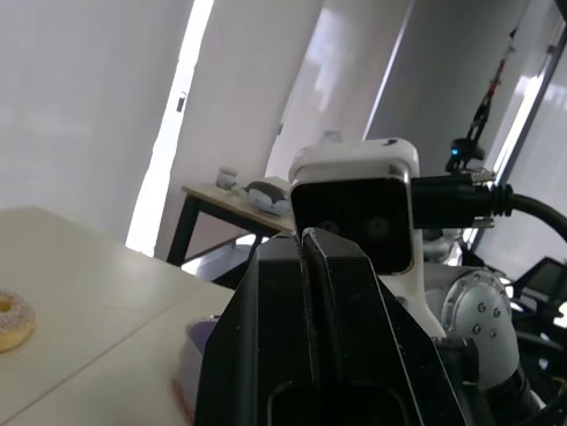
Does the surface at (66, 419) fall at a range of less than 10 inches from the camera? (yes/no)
no
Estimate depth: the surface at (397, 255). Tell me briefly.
Maybe 7.0 inches.
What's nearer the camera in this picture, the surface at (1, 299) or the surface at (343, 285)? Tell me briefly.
Going with the surface at (343, 285).
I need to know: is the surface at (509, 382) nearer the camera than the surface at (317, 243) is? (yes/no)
no
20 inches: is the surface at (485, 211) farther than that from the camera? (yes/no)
no
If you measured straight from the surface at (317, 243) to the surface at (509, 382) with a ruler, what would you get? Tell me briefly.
Roughly 9.1 inches.
